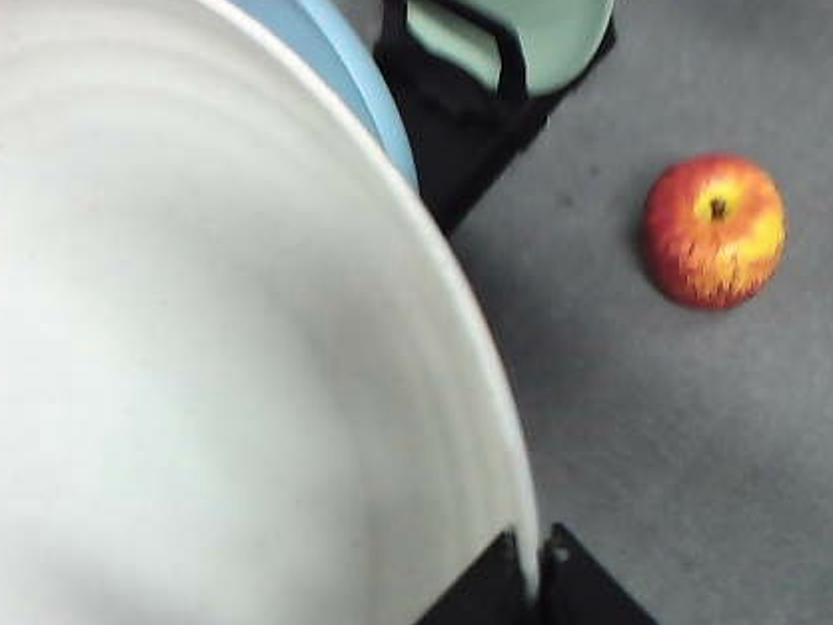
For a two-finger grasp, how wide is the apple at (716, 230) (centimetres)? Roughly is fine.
7 cm
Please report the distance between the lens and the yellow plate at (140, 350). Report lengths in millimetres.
182 mm
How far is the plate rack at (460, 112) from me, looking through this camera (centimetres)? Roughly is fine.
53 cm
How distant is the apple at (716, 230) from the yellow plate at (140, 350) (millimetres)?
317 mm
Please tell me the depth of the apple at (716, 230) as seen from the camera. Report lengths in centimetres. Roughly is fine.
44 cm
